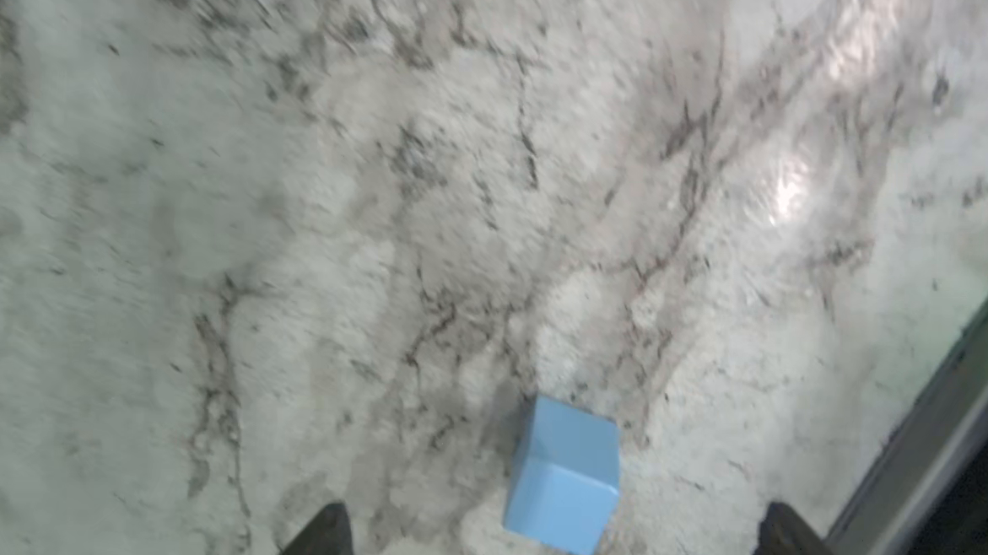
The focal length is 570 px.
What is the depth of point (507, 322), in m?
0.189
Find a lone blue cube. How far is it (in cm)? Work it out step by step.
Location: (564, 487)
Opposite edges: (514, 461), (620, 495)
Apparent size = sqrt((620 - 514)**2 + (495 - 461)**2) = 111 px
Real size ~ 3.4 cm
Depth = focal length * real size / apparent size = 570 * 3.4 / 111 = 17.5 cm
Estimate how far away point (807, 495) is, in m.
0.203
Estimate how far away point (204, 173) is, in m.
0.181
